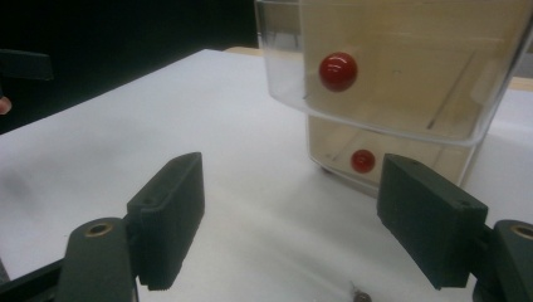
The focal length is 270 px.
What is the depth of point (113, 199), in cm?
28.1
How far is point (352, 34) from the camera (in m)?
0.12
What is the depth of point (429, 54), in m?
0.11
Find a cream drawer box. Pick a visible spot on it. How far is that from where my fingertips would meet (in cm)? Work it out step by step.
Where the fingertips would meet: pixel (287, 171), depth ≈ 11.2 cm
Cream drawer box: pixel (404, 69), depth ≈ 11.5 cm
Forward = object depth − fingertip depth = 11.5 − 11.2 = 0.3 cm
Right of the fingertips ≈ 5.0 cm
Down from the fingertips ≈ -4.3 cm
Total distance = √(forward² + right² + down²) = √(0.3² + 5.0² + (-4.3)²) = 6.6 cm
